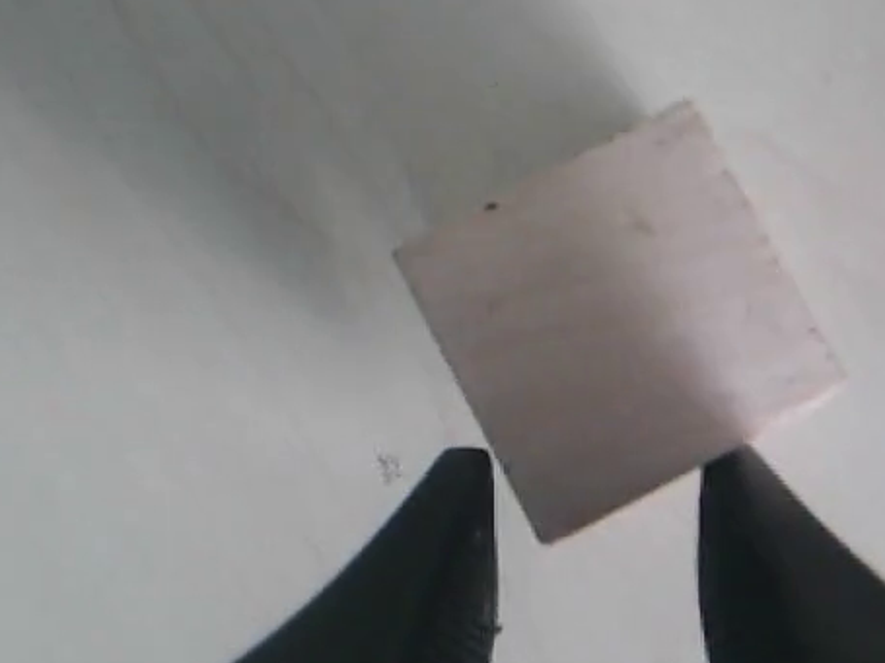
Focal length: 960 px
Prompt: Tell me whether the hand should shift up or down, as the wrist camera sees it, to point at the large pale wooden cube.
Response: Up

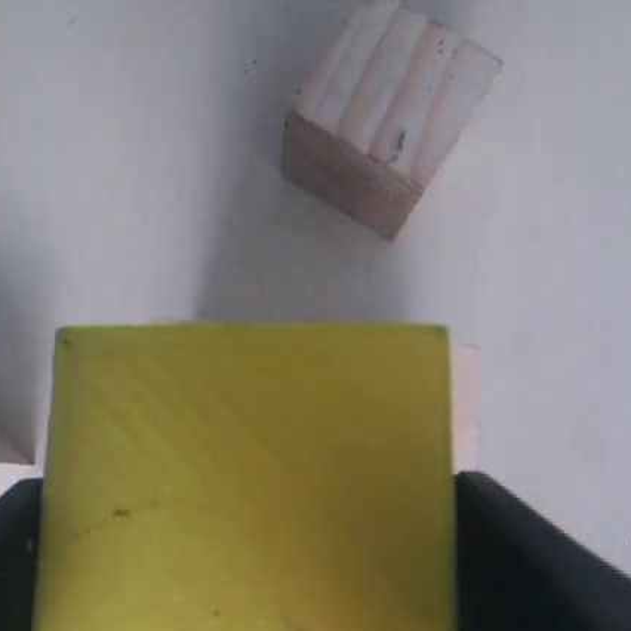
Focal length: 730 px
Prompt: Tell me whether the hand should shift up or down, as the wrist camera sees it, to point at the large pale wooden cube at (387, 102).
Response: Up

